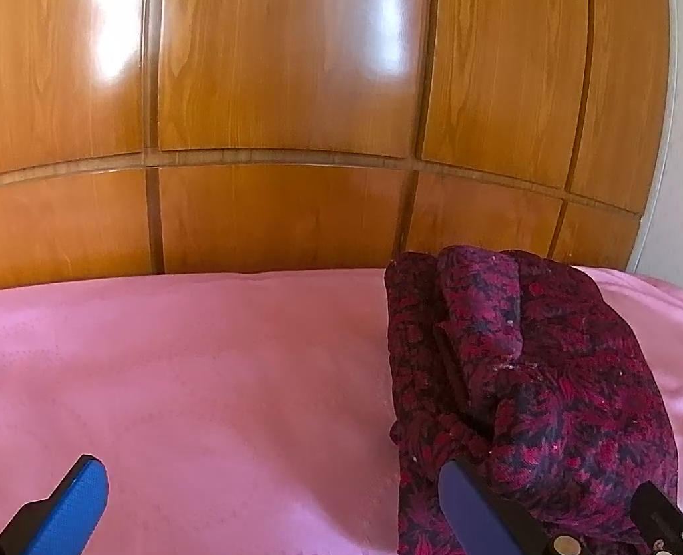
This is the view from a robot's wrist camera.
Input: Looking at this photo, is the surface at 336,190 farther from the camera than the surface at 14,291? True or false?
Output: True
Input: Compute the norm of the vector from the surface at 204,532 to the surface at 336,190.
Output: 505 mm
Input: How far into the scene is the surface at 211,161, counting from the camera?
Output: 532 mm
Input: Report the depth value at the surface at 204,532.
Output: 196 mm
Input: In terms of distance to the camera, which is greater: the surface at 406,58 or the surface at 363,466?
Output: The surface at 406,58
